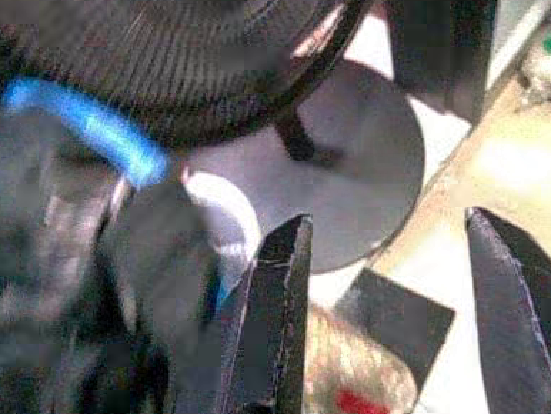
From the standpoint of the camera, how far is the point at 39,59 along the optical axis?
14.92 inches

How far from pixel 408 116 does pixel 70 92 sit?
51.3 cm

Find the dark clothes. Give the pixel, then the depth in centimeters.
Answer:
(14, 291), 26.5 centimeters

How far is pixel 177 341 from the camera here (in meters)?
0.240

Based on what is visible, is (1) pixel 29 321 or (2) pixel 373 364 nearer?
(1) pixel 29 321

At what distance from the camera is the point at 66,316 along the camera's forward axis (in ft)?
0.848

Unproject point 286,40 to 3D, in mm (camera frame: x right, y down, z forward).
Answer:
(10, -143, 487)

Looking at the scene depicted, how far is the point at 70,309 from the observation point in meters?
0.257

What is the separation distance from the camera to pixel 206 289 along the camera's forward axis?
0.801 feet

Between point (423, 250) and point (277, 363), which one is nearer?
point (277, 363)

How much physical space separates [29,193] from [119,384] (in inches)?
3.74

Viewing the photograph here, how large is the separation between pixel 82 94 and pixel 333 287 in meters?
0.475

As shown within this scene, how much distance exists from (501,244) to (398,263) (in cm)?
71.5

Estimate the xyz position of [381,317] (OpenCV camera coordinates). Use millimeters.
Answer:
(140, 143, 757)

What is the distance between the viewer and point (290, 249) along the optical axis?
9.0cm

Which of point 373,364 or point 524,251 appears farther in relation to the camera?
point 373,364

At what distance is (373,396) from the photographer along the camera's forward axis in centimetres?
52.8

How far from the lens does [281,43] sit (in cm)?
48.5
